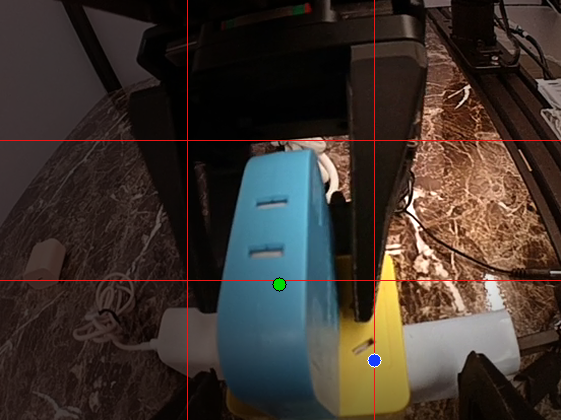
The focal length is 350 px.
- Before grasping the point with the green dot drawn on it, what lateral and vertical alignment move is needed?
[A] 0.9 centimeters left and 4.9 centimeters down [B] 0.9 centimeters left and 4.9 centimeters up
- B
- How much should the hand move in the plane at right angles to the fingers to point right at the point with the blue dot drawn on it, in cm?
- 1.5 centimeters right and 0.3 centimeters up
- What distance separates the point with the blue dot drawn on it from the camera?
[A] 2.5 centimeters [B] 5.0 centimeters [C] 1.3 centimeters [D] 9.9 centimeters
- D
